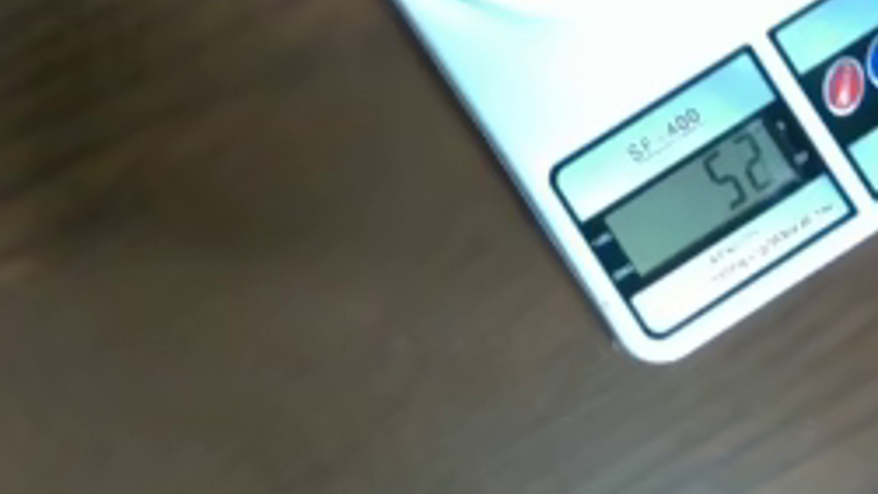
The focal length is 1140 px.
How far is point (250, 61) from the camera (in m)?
0.341
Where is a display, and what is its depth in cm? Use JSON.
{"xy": [736, 173], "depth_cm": 31.1}
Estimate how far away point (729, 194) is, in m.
0.310
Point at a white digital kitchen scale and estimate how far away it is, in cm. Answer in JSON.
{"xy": [736, 75], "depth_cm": 31.2}
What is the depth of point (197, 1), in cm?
34.6
